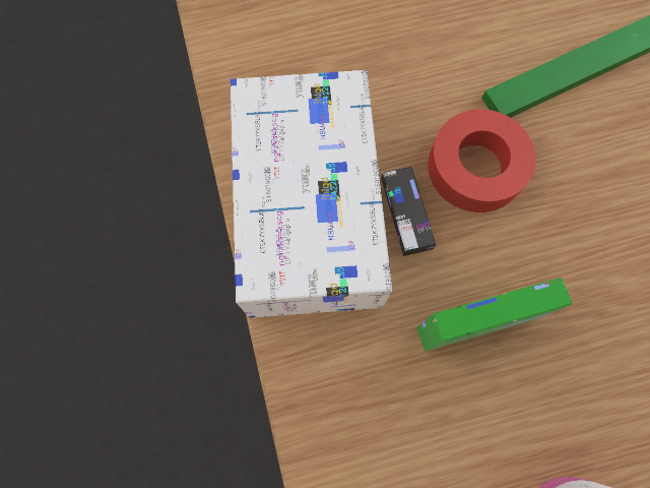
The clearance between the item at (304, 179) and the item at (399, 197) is 0.8 centimeters.
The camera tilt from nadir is 17 deg.
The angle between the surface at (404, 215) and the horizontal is 0 deg.
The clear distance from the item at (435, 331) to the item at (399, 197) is 4.2 centimeters.
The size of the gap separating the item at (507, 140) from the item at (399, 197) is 1.2 centimeters.
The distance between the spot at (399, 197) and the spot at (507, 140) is 7.5 centimeters.
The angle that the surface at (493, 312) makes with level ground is 0 deg.
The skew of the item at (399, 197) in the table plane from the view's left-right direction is 77 deg.
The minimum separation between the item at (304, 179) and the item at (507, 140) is 3.9 centimeters.
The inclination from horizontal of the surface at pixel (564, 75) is 0 deg.
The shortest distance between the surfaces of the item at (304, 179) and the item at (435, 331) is 2.3 centimeters.
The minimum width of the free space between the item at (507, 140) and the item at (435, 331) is 5.6 centimeters.
